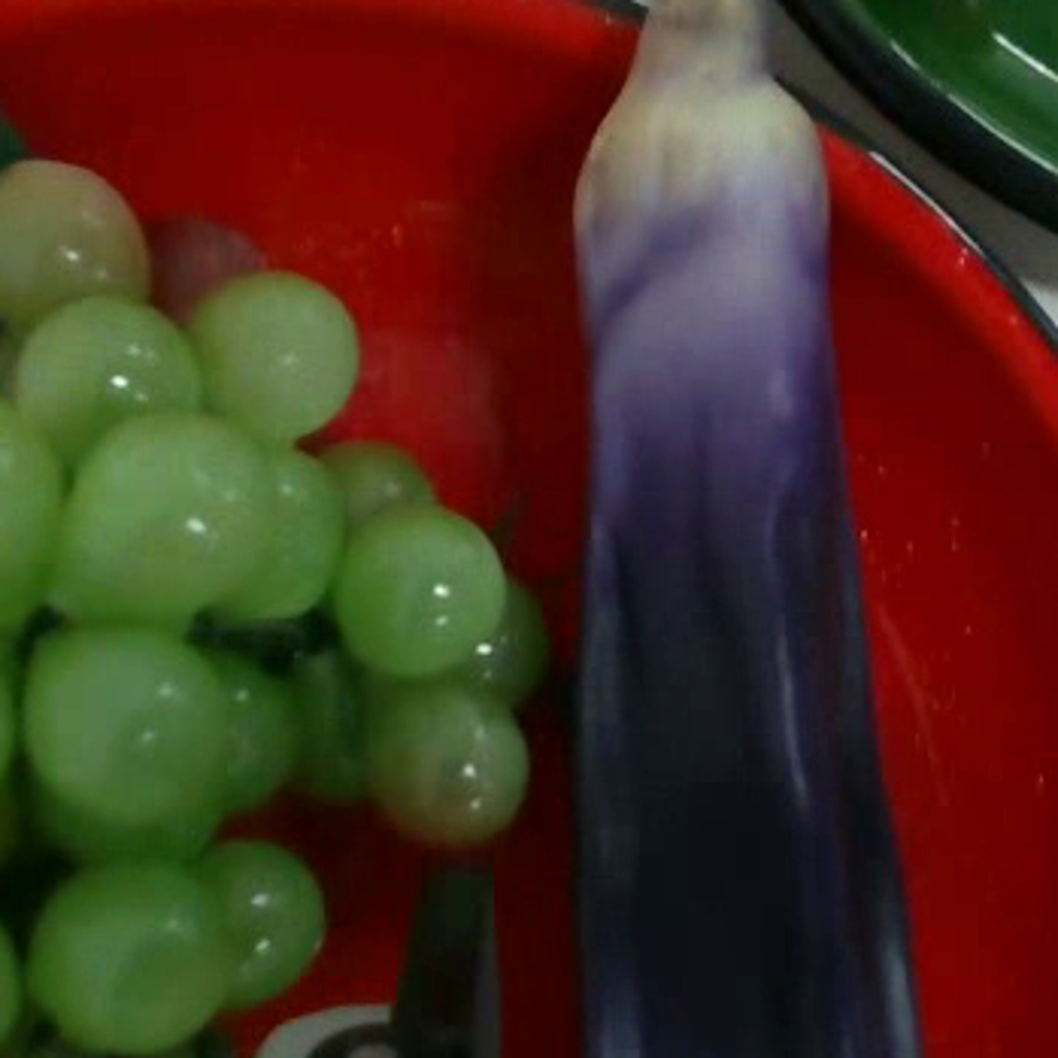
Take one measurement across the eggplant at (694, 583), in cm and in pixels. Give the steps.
Actual size ≈ 3.3 cm
Edge pixels: (586, 596), (857, 565)
Size in pixels = sqrt((857 - 586)^2 + (596 - 565)^2) = 273 px
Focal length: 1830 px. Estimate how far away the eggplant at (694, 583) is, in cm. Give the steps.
Depth = focal length * actual size / size in pixels = 1830 * 3.3 / 273 = 22.1 cm
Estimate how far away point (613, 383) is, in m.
0.219
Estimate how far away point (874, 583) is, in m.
0.266
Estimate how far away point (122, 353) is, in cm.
19.8
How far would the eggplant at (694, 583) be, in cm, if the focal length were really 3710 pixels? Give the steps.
Depth = focal length * actual size / size in pixels = 3710 * 3.3 / 273 = 44.8 cm
